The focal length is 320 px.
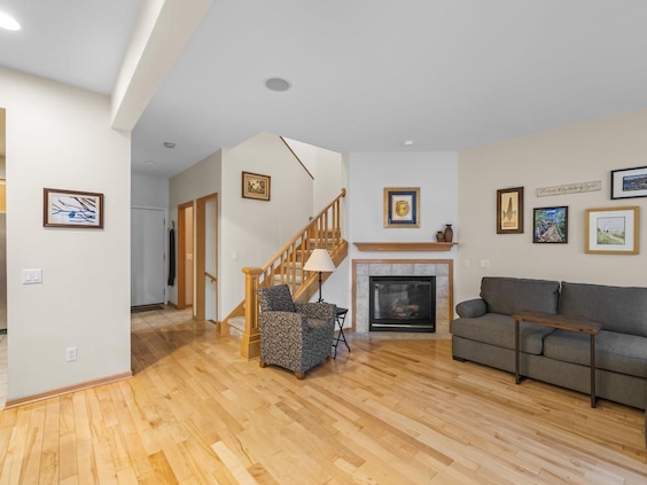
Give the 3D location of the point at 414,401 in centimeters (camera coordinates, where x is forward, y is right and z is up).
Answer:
(260, 76, -132)

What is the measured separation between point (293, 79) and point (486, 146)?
2922mm

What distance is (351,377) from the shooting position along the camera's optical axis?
121 inches

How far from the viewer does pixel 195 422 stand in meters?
2.32

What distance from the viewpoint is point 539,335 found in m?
2.99

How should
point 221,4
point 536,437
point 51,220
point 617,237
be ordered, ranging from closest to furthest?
point 221,4, point 536,437, point 51,220, point 617,237

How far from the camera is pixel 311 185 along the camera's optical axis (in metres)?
5.74

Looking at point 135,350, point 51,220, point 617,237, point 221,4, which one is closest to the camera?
point 221,4

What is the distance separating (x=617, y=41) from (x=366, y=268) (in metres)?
3.31

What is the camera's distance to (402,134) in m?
3.85

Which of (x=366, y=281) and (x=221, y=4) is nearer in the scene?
(x=221, y=4)

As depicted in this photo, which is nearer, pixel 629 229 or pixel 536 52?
pixel 536 52

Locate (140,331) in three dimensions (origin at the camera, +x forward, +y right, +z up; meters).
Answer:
(4.62, -2.64, -1.29)

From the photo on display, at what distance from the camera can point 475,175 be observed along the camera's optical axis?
432 cm

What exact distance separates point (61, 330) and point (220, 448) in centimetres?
181

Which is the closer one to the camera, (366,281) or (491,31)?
(491,31)

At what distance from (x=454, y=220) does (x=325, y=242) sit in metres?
1.90

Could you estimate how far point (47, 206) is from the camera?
2.65m

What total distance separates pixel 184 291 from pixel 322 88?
4.96 meters

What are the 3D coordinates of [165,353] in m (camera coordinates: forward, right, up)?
(3.75, -1.85, -1.31)

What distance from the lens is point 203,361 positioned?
3492mm

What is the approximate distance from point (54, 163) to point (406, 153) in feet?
13.1

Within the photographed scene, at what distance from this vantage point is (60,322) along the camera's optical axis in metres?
2.72
